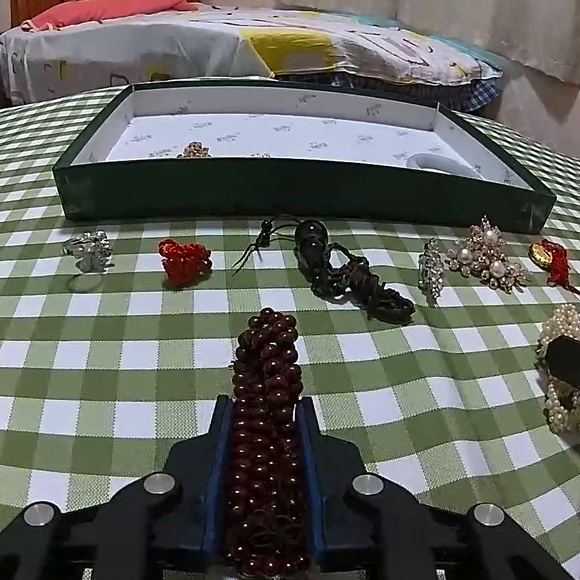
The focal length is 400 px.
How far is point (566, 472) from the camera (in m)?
0.113
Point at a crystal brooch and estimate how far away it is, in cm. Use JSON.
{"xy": [430, 270], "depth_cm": 18.8}
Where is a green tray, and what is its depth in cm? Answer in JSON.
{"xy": [202, 200], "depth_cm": 20.7}
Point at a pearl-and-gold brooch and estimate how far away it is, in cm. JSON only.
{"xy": [487, 261], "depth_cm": 19.2}
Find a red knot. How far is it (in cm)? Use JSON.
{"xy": [186, 261], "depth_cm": 16.8}
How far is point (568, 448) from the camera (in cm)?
12.0
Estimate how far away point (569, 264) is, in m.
0.219
